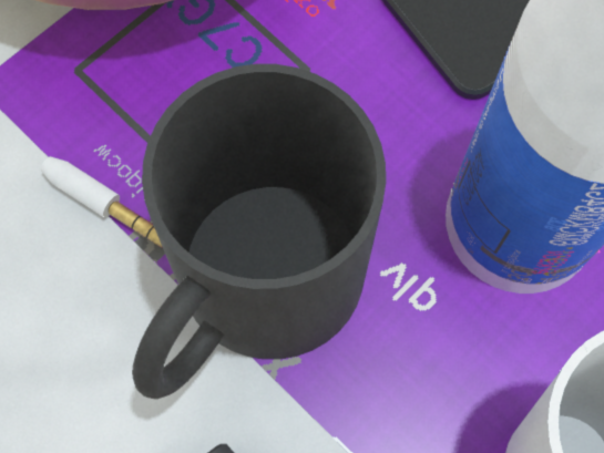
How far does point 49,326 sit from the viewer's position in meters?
0.41

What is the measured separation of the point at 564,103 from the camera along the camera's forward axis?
272mm

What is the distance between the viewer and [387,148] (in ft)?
1.43

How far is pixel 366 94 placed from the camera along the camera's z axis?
1.456ft

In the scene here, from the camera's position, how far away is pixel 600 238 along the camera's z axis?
35.2cm

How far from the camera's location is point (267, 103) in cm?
34.8

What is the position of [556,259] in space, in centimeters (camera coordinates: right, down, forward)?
(9.6, 1.3, 36.8)

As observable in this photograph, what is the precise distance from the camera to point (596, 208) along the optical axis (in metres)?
0.32

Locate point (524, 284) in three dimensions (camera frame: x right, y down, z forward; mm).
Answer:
(91, 24, 401)

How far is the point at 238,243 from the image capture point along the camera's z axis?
41.6cm

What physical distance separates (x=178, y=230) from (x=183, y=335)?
5.0cm

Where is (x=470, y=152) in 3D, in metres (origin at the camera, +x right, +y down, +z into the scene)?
(0.062, -0.028, 0.364)

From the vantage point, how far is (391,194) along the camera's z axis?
0.43 metres
